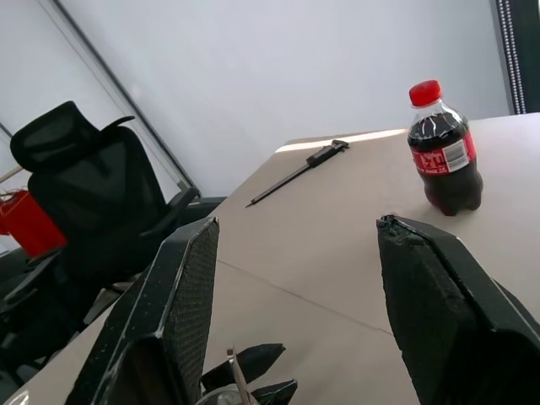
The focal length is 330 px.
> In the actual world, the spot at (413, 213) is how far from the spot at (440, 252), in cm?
about 38cm
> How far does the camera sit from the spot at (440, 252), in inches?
about 3in
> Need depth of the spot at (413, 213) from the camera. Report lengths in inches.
about 17in
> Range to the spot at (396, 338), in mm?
about 87mm
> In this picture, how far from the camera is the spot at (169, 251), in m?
about 0.07m
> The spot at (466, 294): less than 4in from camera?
yes
